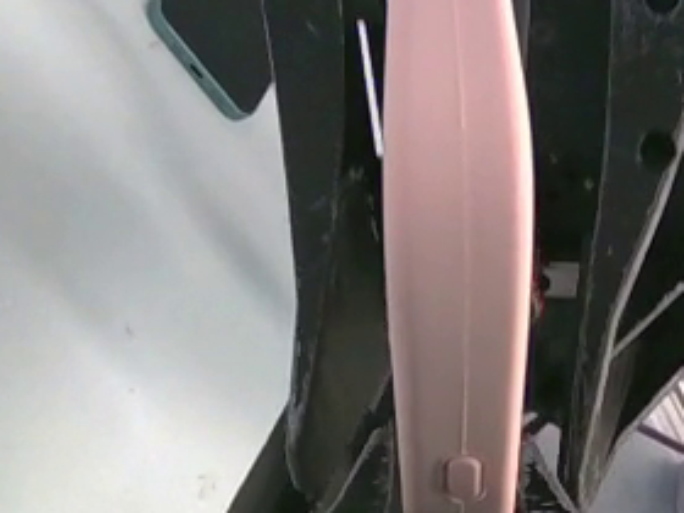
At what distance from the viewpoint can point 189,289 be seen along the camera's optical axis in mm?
437

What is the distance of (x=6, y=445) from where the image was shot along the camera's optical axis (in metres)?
0.342

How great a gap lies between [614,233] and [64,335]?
9.46 inches

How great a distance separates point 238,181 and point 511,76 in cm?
40.9

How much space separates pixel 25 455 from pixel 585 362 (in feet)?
0.745

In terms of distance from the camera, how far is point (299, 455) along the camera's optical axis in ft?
0.691

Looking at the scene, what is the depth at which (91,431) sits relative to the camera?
0.372 metres

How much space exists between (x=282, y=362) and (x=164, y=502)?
10.4cm

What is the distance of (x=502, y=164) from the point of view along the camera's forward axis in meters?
0.080

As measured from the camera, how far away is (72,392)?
1.215ft

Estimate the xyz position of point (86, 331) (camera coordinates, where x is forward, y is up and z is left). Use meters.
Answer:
(0.384, -0.030, 0.098)

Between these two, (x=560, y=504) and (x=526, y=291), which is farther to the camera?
(x=560, y=504)

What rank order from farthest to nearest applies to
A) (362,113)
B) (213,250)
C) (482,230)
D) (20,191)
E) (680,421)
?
(680,421) → (213,250) → (20,191) → (362,113) → (482,230)

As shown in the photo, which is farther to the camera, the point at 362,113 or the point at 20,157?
the point at 20,157

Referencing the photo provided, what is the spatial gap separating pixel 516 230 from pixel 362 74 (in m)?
0.166

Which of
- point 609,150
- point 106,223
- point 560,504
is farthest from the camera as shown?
point 106,223

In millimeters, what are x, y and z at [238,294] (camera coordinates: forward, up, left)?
(462, -19, 48)

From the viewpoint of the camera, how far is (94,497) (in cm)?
36.4

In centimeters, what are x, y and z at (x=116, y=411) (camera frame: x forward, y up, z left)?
(38.5, -6.1, 8.7)

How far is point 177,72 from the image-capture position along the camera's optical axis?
0.472 m

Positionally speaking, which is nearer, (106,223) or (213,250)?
(106,223)

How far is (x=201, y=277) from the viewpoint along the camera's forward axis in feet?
1.461

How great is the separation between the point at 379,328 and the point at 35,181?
0.650 feet
